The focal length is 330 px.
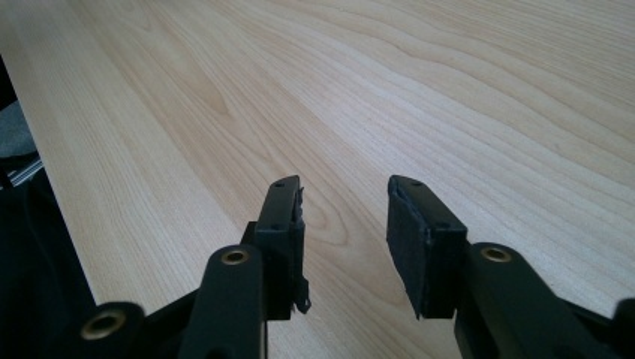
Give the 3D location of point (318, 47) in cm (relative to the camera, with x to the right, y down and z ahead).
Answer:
(0.1, -9.1, 22.4)

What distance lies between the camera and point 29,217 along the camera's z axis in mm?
250

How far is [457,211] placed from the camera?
15.0 centimetres

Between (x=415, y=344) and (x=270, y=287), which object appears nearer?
(x=270, y=287)

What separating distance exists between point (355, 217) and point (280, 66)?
0.404ft

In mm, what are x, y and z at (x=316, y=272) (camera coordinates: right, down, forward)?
(0, 44, 151)

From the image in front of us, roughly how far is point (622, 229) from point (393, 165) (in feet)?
0.32

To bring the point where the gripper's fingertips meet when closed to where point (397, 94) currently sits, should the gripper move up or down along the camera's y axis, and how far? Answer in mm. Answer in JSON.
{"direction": "up", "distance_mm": 56}

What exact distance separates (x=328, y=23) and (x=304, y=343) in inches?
8.10

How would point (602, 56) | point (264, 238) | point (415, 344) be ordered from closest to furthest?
point (264, 238) → point (415, 344) → point (602, 56)

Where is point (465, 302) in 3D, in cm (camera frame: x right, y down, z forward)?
(3.2, 2.7, 7.1)

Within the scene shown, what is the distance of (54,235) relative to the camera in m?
0.24

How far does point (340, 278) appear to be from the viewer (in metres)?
0.15

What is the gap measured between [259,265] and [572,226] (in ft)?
0.45

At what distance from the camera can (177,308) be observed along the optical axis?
0.07 meters

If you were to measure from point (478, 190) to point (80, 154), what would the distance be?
25.5 cm

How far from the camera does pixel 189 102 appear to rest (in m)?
0.23

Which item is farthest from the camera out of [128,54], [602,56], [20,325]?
[128,54]

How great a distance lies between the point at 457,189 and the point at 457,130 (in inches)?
1.34

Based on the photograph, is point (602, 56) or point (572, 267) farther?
point (602, 56)

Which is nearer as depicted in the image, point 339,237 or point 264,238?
point 264,238

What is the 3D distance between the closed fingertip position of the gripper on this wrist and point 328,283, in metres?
0.05

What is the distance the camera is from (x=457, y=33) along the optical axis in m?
0.20

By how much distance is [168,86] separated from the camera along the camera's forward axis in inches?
9.49

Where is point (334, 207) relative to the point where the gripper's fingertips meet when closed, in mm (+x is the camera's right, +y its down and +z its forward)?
(0, 8, 53)

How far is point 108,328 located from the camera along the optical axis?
0.182ft

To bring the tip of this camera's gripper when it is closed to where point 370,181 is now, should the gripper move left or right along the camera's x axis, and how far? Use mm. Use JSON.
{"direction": "right", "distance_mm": 19}
